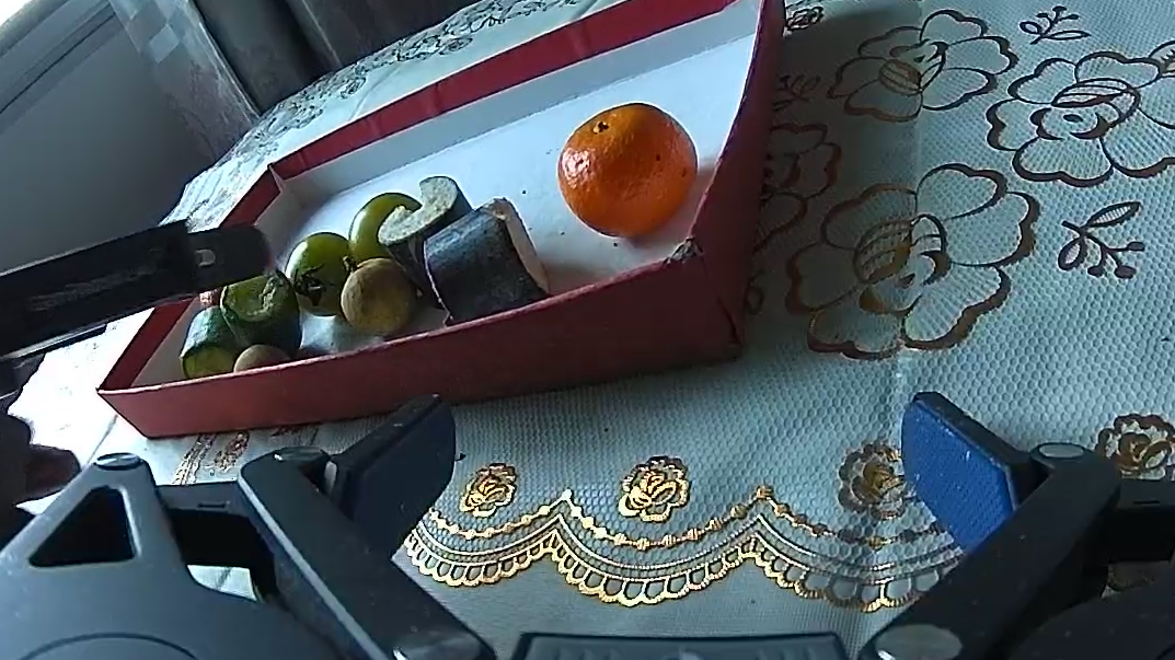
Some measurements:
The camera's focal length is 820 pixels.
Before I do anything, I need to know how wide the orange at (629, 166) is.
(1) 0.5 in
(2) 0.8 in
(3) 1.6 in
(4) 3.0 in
3
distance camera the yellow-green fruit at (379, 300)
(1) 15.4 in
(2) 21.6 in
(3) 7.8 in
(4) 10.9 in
4
